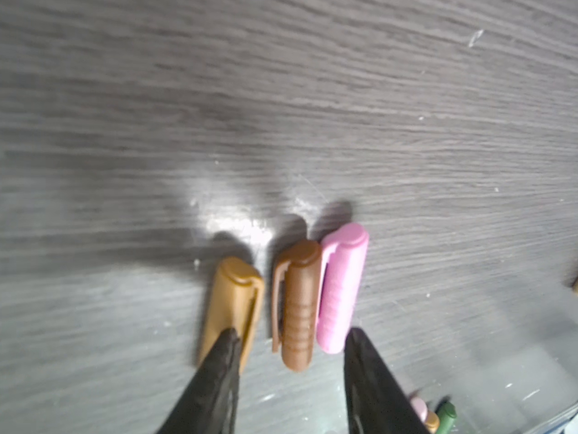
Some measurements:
Estimate how far from the lens the pink cap at (x=344, y=245) is. Use mm. No need to be exact. Reply in plain English.
Roughly 107 millimeters.

Align with the pink cap at (x=344, y=245): left or right? Reply in plain English.
That's right.

how far do the fingers have to go forward to get to the brown cap at (x=298, y=262)
Use mm. No need to be exact. Reply in plain English.
Something like 18 millimeters.

Where is the brown cap at (x=298, y=262) left-right relative to the gripper fingers, and how far? Use mm. No need to be exact. Reply in plain English.
It comes to 4 millimeters to the right.

how far is the brown cap at (x=298, y=262) off the gripper line vertically in the hand cam
Use mm. No need to be exact. Reply in plain English.
Moving 17 millimeters up aligns it.

